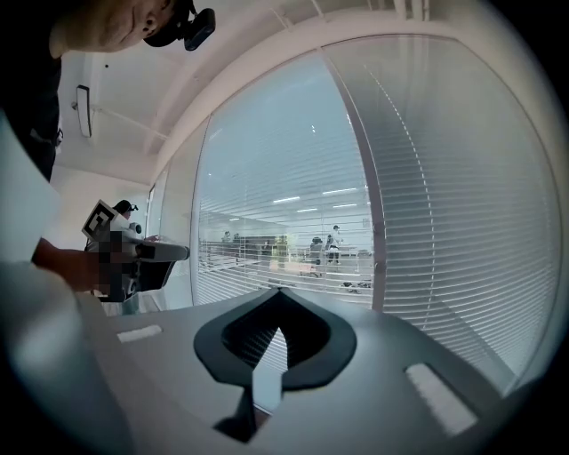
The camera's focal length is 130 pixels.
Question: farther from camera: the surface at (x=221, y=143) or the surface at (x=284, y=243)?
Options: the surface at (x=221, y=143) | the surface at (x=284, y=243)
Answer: the surface at (x=221, y=143)

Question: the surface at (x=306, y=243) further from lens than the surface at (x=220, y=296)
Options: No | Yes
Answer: No

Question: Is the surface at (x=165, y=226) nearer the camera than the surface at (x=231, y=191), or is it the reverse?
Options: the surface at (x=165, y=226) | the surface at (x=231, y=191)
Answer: the surface at (x=231, y=191)

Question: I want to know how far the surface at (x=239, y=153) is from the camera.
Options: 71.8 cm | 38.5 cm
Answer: 71.8 cm

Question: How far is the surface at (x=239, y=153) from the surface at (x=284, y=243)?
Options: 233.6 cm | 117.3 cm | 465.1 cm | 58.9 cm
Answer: 58.9 cm

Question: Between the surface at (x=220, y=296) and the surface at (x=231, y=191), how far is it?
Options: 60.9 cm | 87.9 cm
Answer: 60.9 cm

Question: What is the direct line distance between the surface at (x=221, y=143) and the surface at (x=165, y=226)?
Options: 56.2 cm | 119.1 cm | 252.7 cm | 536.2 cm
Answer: 119.1 cm

